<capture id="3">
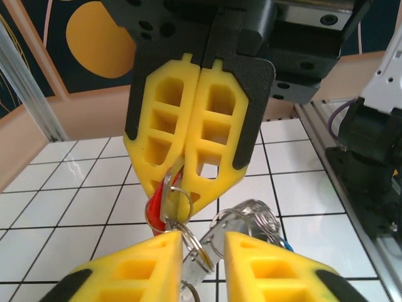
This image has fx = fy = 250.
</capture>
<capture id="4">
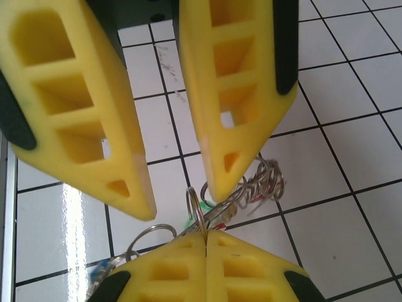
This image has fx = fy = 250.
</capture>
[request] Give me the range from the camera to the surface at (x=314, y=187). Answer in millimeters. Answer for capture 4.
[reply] The surface at (x=314, y=187) sits about 314 mm away.
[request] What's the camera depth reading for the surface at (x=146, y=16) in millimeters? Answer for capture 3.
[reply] 103 mm, roughly.
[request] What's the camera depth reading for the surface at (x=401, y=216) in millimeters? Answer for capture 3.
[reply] It's about 339 mm away.
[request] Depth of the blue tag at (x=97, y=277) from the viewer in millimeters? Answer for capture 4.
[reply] Its depth is about 260 mm.
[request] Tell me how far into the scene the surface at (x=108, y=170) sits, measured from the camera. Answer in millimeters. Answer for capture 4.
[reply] Around 64 mm.
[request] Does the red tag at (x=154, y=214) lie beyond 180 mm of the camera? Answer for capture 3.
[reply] No.
